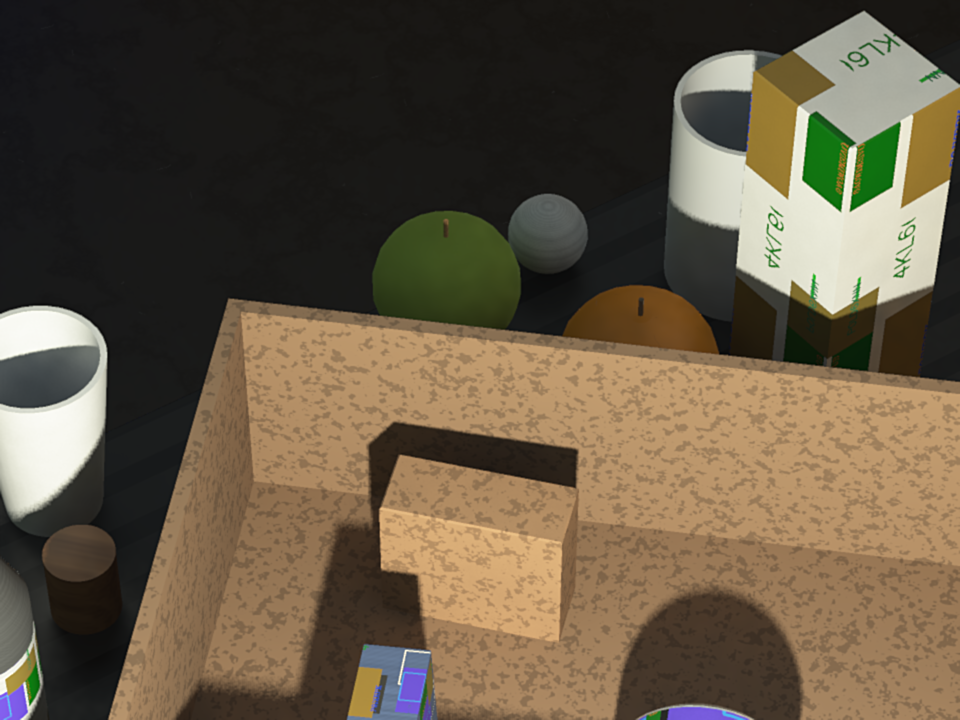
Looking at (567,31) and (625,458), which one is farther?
(567,31)

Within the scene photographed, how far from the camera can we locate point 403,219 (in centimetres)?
274.8

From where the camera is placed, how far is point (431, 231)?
1.567m

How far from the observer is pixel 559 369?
1453 millimetres

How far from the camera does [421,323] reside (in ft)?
4.765

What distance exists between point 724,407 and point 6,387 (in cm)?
33.3

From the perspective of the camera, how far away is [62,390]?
4.982 ft

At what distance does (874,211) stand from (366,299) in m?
1.267

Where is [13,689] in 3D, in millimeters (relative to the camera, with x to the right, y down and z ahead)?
(-193, 137, 1351)

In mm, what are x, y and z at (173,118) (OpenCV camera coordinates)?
(-266, -210, 2831)

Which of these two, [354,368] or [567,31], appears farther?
[567,31]

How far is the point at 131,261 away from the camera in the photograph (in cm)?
271.4

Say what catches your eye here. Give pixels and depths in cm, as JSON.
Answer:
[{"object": "cylinder", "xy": [82, 579], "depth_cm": 145.7}, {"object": "ball", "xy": [547, 233], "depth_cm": 161.1}]

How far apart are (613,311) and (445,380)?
101 mm

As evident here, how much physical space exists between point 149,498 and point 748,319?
0.296 m

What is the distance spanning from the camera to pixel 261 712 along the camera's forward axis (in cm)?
145.2

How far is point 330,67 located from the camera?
2.875 metres

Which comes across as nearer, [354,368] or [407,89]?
[354,368]
